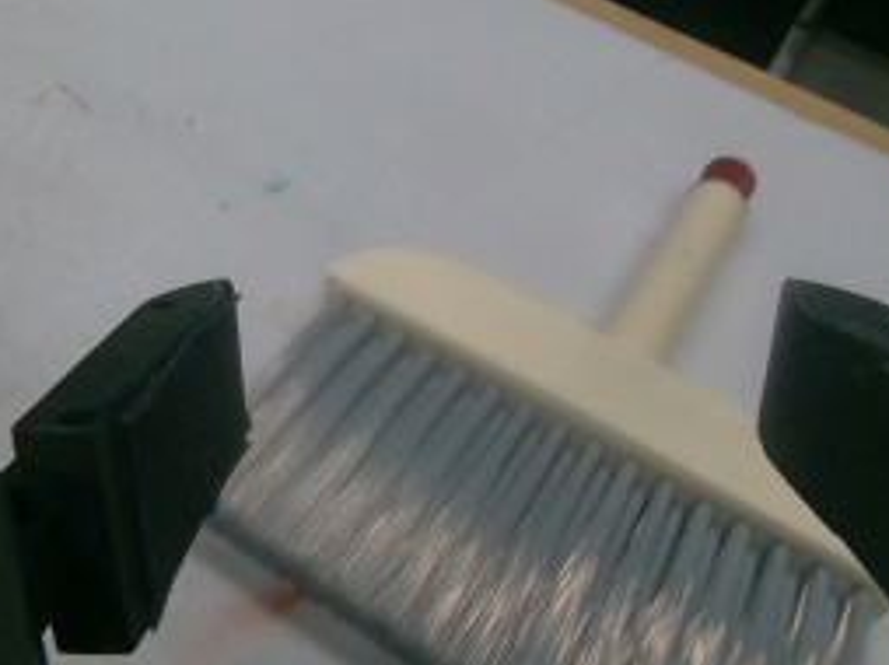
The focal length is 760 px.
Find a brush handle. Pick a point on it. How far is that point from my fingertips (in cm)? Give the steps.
Where the fingertips would meet: at (503, 348), depth ≈ 11.2 cm
Brush handle: at (677, 267), depth ≈ 25.2 cm
Forward = object depth - fingertip depth = 25.2 - 11.2 = 14.0 cm
Right of the fingertips ≈ 6.9 cm
Down from the fingertips ≈ -1.8 cm
Distance = sqrt(forward^2 + right^2 + down^2) = sqrt(14.0^2 + 6.9^2 + (-1.8)^2) = 15.7 cm
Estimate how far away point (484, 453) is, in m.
0.186
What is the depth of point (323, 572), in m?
0.162
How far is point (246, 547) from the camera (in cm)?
16.5
